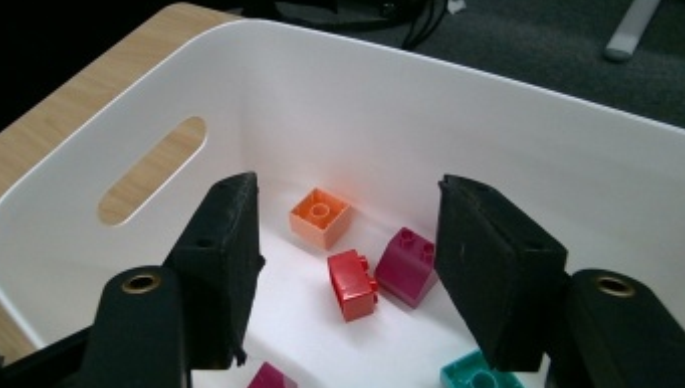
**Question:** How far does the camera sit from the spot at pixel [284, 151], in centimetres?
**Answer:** The camera is 30.7 cm from the spot at pixel [284, 151].

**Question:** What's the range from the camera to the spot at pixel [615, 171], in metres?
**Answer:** That's 0.184 m.

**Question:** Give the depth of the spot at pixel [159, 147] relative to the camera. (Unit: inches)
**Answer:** Maybe 15.8 in.

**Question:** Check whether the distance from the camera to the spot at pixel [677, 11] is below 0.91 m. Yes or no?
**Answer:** no

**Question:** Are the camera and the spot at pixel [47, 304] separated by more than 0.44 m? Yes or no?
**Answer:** no

